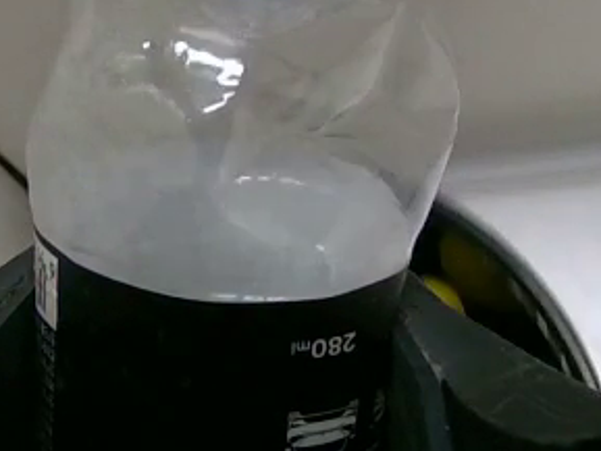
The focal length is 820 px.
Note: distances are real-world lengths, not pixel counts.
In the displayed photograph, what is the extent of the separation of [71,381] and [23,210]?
0.590 m

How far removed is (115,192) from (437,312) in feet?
0.147

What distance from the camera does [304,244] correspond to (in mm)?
104

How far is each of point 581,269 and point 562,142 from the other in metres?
0.094

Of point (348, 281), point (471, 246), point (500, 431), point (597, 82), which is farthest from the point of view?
point (597, 82)

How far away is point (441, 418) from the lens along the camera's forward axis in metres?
0.082

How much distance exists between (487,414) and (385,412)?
0.137 feet

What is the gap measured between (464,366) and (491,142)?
1.748 feet

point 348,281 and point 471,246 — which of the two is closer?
point 348,281

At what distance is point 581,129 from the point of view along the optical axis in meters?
0.589

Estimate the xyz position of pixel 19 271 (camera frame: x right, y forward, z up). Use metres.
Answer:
(-0.043, 0.122, -0.007)

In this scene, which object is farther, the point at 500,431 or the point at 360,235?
the point at 360,235

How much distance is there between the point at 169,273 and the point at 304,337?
18 millimetres

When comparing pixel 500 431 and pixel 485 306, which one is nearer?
pixel 500 431

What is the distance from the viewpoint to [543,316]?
0.306m

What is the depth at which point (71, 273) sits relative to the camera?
103 mm

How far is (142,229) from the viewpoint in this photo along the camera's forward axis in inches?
4.07

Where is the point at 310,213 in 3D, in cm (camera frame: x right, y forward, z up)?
(0.1, 10.8, 0.2)

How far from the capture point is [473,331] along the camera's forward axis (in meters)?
0.100

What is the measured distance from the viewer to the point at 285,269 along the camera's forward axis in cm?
10.1

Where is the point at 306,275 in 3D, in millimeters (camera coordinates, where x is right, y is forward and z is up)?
(1, 101, -6)

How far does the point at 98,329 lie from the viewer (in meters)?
0.101

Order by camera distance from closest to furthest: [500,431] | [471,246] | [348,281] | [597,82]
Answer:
[500,431] → [348,281] → [471,246] → [597,82]
